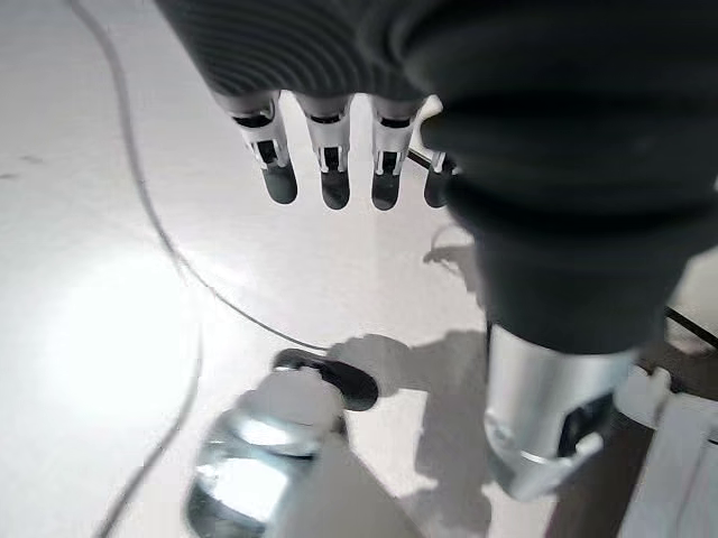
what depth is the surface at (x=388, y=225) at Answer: The surface at (x=388, y=225) sits about 25.0 inches away.
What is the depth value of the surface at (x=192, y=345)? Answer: Somewhere near 22.5 inches.
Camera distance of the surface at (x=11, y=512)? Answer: Maybe 21.2 inches.
